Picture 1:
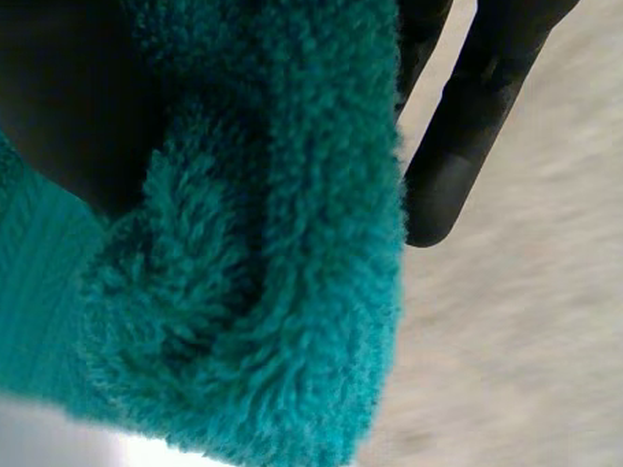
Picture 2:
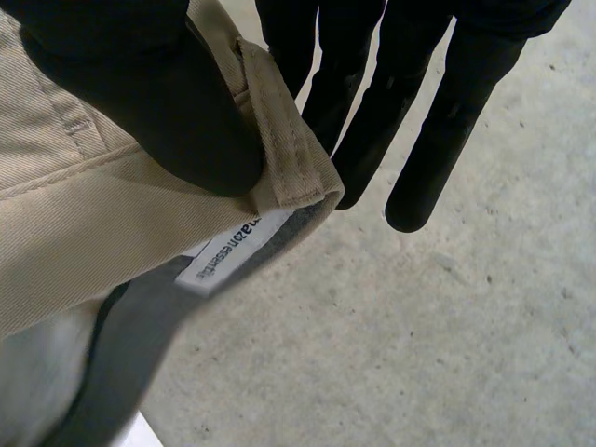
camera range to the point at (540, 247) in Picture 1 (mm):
552
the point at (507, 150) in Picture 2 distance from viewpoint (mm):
623
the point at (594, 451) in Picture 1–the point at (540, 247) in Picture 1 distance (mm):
189
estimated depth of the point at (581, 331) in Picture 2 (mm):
541
